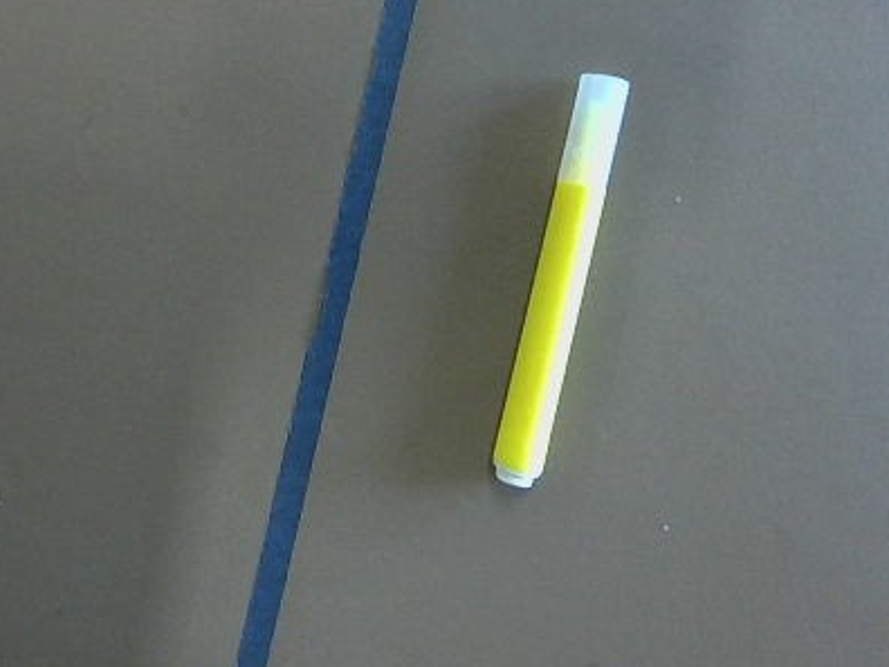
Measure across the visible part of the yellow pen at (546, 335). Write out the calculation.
Actual span: about 13.2 cm
Edge pixels: (513, 483), (605, 76)
Apparent span = sqrt((605 - 513)^2 + (483 - 76)^2) = 417 px
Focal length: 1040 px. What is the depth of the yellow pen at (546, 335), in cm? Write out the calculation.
Distance = focal length * actual span / apparent span = 1040 * 13.2 / 417 = 32.9 cm
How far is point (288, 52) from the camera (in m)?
0.34
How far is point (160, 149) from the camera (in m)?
0.34
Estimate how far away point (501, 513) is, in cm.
33.9
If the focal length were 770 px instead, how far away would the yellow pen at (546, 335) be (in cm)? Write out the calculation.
Distance = focal length * actual span / apparent span = 770 * 13.2 / 417 = 24.4 cm
